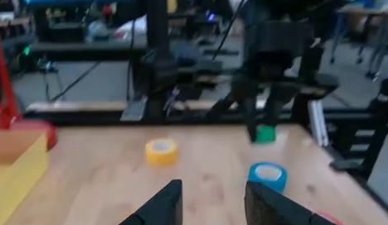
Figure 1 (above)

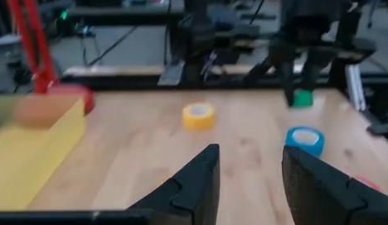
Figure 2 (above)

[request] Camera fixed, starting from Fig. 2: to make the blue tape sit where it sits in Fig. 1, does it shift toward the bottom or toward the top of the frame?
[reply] Toward the bottom.
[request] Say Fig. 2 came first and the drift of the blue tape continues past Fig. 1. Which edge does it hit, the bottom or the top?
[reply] The bottom.
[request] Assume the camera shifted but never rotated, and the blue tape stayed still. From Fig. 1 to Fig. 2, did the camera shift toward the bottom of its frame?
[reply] Yes.
